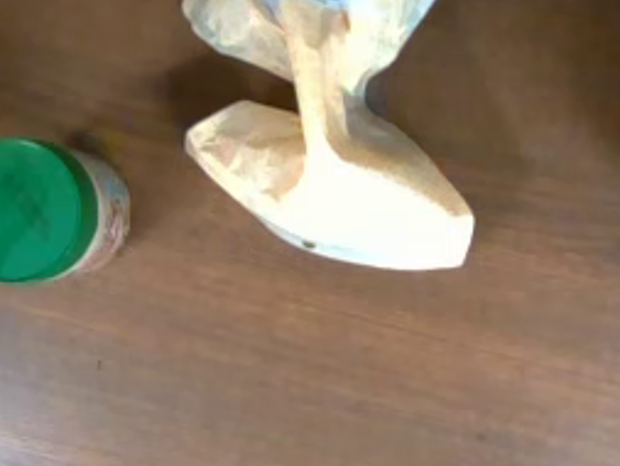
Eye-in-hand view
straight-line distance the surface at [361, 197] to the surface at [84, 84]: 7.0 inches
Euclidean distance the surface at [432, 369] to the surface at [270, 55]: 7.2 inches
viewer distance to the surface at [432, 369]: 16.7 inches
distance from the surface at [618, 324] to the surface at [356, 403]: 5.6 inches
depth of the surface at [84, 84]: 17.1 inches
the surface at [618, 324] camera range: 16.4 inches
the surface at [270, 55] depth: 15.7 inches
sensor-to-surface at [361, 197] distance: 14.2 inches
